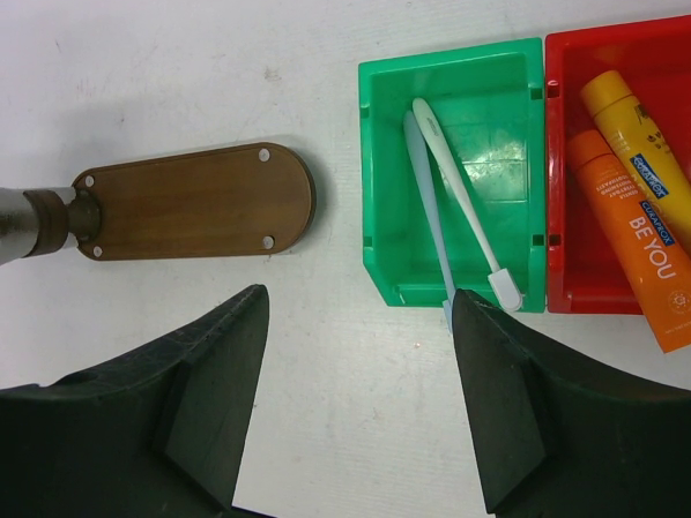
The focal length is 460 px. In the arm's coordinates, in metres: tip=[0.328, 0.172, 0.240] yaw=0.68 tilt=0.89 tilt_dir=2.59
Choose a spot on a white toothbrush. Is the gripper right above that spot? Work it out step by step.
White toothbrush: pixel (506, 292)
Where the gripper would land: (470, 250)
Gap right in the image ≈ 0.034 m
Gap up in the image ≈ -0.022 m
Image right, in the arm's axes = (cos(yaw), sin(yaw)) = (cos(0.68), sin(0.68)) = (0.778, 0.629)
Image up, in the arm's axes = (-sin(yaw), cos(yaw)) = (-0.629, 0.778)
Move = gap right · image right + gap up · image up = 0.034 · (0.778, 0.629) + (-0.022) · (-0.629, 0.778) = (0.040, 0.004) m
Goal = tip + move = (0.328, 0.172) + (0.040, 0.004) = (0.368, 0.176) m
Distance to move = √(0.040² + 0.004²) = 0.040 m
Lined up (within 0.02 m)? 0.040 ≥ 0.02, so no
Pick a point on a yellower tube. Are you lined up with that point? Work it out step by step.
Yellower tube: pixel (632, 134)
Where the gripper would land: (470, 250)
Gap right in the image ≈ 0.109 m
Gap up in the image ≈ 0.083 m
Image right, in the arm's axes = (cos(yaw), sin(yaw)) = (cos(0.68), sin(0.68)) = (0.778, 0.629)
Image up, in the arm's axes = (-sin(yaw), cos(yaw)) = (-0.629, 0.778)
Move = gap right · image right + gap up · image up = 0.109 · (0.778, 0.629) + 0.083 · (-0.629, 0.778) = (0.033, 0.133) m
Goal = tip + move = (0.328, 0.172) + (0.033, 0.133) = (0.361, 0.305) m
Distance to move = √(0.033² + 0.133²) = 0.137 m
Lined up (within 0.02 m)? 0.137 ≥ 0.02, so no
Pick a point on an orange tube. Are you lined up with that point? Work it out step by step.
Orange tube: pixel (684, 310)
Where the gripper would land: (470, 250)
Gap right in the image ≈ 0.136 m
Gap up in the image ≈ -0.028 m
Image right, in the arm's axes = (cos(yaw), sin(yaw)) = (cos(0.68), sin(0.68)) = (0.778, 0.629)
Image up, in the arm's axes = (-sin(yaw), cos(yaw)) = (-0.629, 0.778)
Move = gap right · image right + gap up · image up = 0.136 · (0.778, 0.629) + (-0.028) · (-0.629, 0.778) = (0.123, 0.064) m
Goal = tip + move = (0.328, 0.172) + (0.123, 0.064) = (0.451, 0.236) m
Distance to move = √(0.123² + 0.064²) = 0.139 m
Lined up (within 0.02 m)? 0.139 ≥ 0.02, so no
